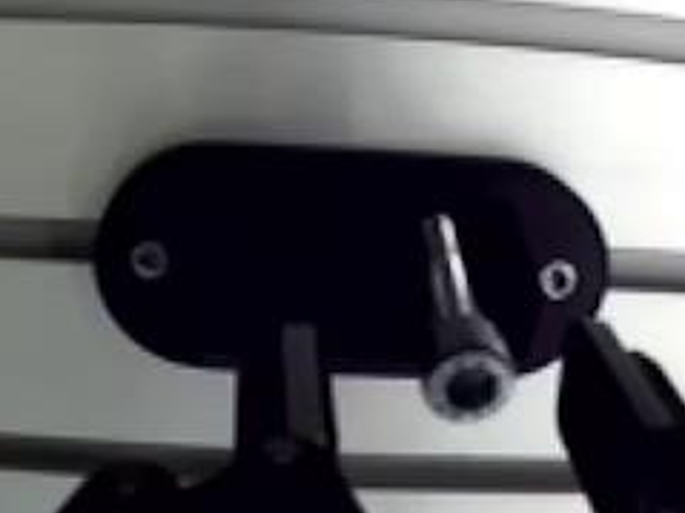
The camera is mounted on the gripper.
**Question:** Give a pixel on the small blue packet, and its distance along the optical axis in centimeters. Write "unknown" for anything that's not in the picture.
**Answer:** unknown

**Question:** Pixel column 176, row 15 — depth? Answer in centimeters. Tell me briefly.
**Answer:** 21.6 centimeters, roughly.

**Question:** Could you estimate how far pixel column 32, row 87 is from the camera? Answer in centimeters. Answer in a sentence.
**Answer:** The camera is 21.3 centimeters from pixel column 32, row 87.

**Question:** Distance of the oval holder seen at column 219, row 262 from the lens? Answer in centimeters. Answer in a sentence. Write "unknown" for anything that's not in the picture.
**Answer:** It's about 21.3 centimeters away.

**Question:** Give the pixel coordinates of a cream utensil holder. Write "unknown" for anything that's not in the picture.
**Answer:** unknown

